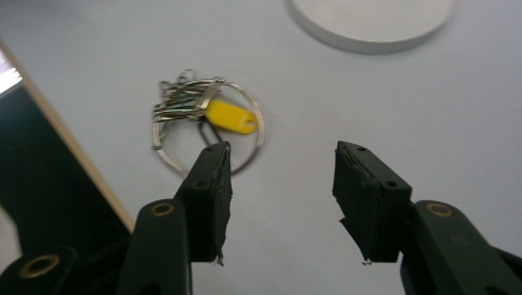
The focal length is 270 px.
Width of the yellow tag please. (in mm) 23 millimeters
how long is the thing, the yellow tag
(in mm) 45 millimeters
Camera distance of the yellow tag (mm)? 227 millimeters
